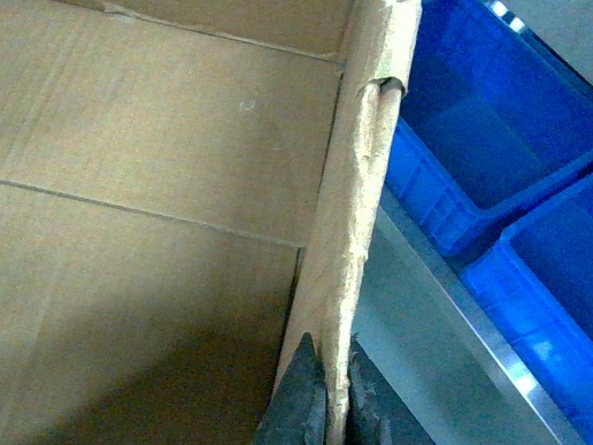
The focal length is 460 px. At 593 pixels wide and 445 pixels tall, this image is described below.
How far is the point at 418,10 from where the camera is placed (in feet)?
0.383

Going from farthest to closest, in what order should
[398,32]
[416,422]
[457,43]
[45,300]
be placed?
[457,43]
[45,300]
[398,32]
[416,422]

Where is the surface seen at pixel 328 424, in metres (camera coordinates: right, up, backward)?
(0.005, -0.033, -0.074)

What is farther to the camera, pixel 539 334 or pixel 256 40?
pixel 539 334

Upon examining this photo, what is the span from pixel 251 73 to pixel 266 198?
0.092m

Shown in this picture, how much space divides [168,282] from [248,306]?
47mm

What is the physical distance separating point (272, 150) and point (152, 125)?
7.8 centimetres

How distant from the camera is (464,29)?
36.48 inches

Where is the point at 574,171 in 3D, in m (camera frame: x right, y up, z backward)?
(0.433, 0.079, -0.730)

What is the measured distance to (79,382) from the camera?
23.1cm

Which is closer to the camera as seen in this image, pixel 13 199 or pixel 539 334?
pixel 13 199

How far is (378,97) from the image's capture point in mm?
104

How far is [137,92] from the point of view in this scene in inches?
11.78

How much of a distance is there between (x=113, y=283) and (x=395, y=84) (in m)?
0.203

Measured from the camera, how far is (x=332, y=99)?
30.4 centimetres

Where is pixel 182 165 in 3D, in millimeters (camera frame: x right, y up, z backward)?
(-71, 35, -284)

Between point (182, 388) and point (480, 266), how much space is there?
579 millimetres

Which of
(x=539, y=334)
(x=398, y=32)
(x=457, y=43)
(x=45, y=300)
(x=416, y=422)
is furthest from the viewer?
(x=457, y=43)

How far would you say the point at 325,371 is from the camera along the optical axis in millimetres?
81

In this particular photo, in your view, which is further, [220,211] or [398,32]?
[220,211]

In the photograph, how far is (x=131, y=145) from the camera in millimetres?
285

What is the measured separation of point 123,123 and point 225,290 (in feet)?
0.415

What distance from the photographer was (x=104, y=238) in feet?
0.852
